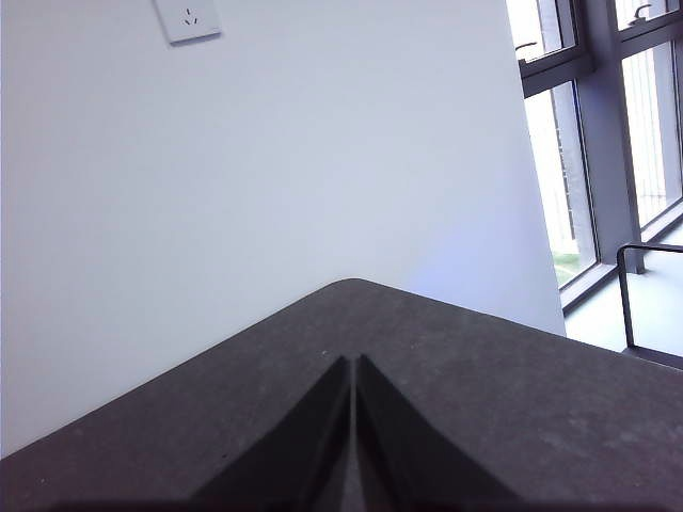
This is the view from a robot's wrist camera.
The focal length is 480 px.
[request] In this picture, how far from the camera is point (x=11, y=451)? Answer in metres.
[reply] 0.683 metres
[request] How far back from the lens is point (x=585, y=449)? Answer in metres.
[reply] 0.423 metres
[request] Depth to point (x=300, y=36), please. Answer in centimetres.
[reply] 82.0 centimetres
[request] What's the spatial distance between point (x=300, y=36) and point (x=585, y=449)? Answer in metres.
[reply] 0.729 metres
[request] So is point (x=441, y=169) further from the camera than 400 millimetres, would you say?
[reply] yes
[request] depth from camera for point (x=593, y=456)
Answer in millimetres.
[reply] 414 millimetres
